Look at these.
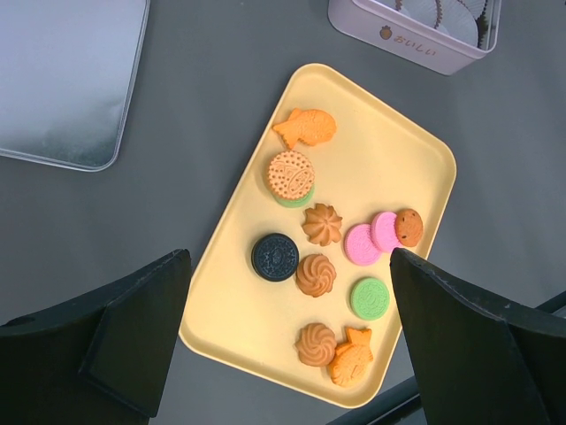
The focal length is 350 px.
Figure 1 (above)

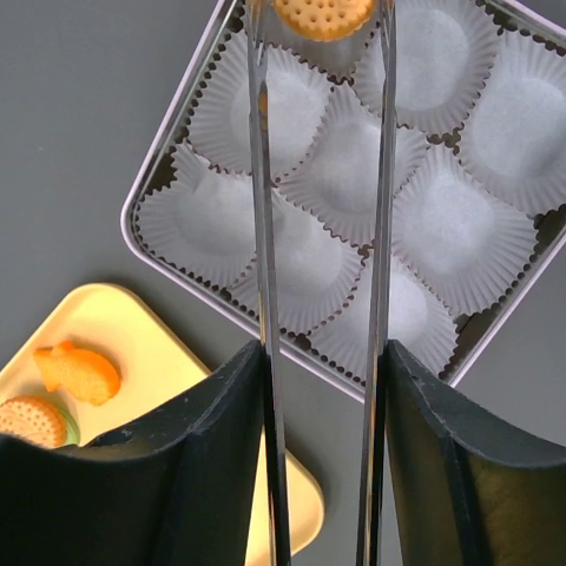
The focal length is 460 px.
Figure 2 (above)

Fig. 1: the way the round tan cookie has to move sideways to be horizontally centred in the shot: left.
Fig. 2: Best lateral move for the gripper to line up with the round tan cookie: left.
